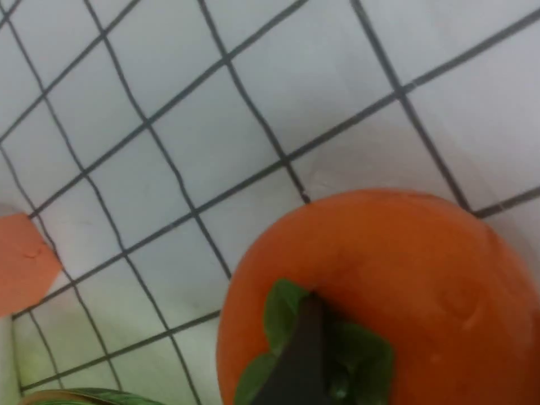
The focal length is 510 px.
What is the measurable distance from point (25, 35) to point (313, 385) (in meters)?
0.222

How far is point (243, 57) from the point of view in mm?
181

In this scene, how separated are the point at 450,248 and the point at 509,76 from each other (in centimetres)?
5.8

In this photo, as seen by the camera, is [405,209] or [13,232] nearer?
[405,209]

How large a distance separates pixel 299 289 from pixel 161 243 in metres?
0.118

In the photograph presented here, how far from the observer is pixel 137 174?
0.721 ft

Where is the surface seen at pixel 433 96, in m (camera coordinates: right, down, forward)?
(0.048, -0.031, 0.150)

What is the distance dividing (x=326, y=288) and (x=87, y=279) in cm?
17.1

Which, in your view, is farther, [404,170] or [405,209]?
[404,170]

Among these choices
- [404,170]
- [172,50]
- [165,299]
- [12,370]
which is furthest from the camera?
[12,370]

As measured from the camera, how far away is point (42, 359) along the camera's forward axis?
28.5 centimetres

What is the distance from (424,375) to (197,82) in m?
0.134

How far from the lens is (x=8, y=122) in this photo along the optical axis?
259 mm

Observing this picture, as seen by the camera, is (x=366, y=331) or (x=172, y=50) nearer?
(x=366, y=331)

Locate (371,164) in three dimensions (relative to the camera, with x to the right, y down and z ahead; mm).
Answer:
(33, -12, 165)

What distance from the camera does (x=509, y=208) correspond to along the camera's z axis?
0.145m

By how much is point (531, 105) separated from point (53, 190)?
0.211 m

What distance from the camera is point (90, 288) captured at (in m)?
0.251

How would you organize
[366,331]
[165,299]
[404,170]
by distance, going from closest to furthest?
[366,331]
[404,170]
[165,299]

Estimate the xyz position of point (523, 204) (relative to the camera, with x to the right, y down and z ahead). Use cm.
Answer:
(7.1, 0.1, 14.3)

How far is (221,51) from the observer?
0.185m

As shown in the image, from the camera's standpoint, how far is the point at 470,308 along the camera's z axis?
0.106 meters

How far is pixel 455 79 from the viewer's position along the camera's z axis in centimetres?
14.6
